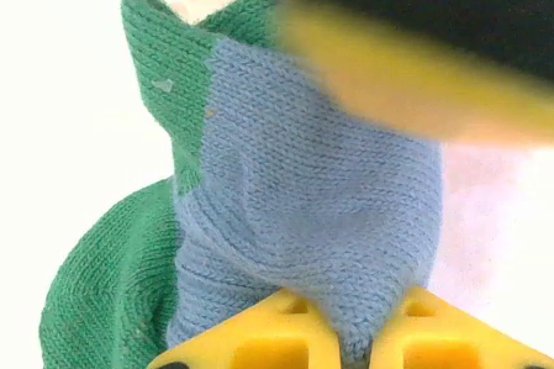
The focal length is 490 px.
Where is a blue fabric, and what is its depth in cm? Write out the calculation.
Position in the image: (316, 203)
Edge pixels: (195, 188), (418, 284)
Size in the image = √((418 − 195)² + (284 − 188)²) = 243 px
Real size ≈ 4.4 cm
Depth = focal length × real size / size in the image = 490 × 4.4 / 243 = 8.9 cm
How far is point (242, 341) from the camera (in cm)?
7.0
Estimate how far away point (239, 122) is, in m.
0.08
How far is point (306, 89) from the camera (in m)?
0.08
